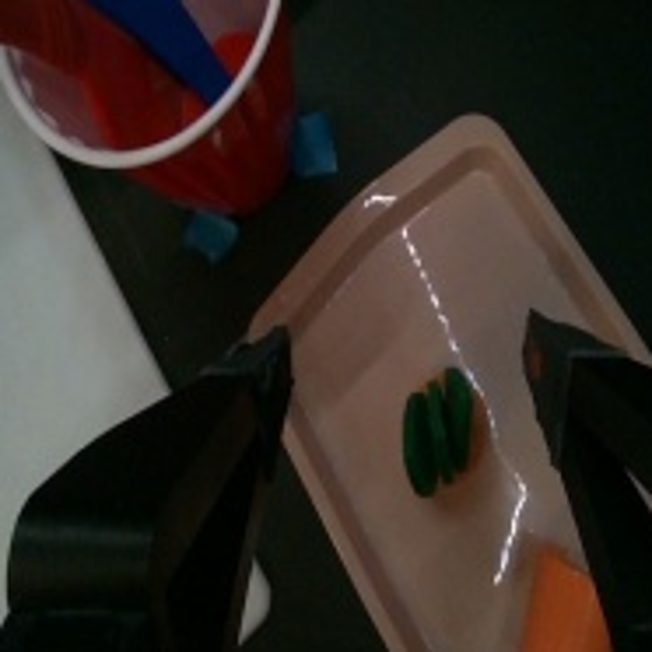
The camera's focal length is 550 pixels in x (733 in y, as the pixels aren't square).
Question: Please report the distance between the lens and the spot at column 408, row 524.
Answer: Approx. 26.0 cm.

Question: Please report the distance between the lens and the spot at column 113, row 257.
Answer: Approx. 29.2 cm.

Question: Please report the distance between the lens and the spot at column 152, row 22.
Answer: Approx. 21.2 cm.

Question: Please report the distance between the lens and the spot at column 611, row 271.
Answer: Approx. 26.1 cm.

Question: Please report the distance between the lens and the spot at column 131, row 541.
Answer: Approx. 7.6 cm.

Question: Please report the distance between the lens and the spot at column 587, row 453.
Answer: Approx. 11.6 cm.

